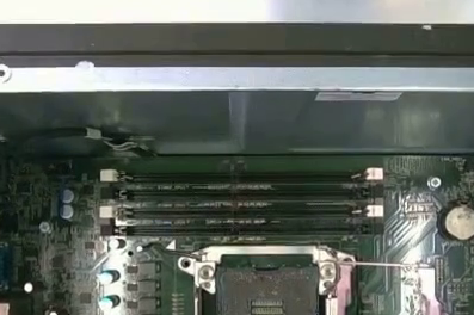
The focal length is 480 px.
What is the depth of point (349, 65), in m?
0.13
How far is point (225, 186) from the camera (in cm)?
27.8
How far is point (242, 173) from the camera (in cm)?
27.8
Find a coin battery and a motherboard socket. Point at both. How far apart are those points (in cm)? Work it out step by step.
Coin battery: pixel (457, 221), depth: about 27.4 cm
Motherboard socket: pixel (264, 308), depth: about 27.4 cm
Difference across the image: about 12.3 cm
Depth difference = 27.4 - 27.4 = 0.0 cm
Distance = sqrt(difference across the image^2 + depth difference^2) = sqrt(12.3^2 + 0.0^2) = 12.3 cm
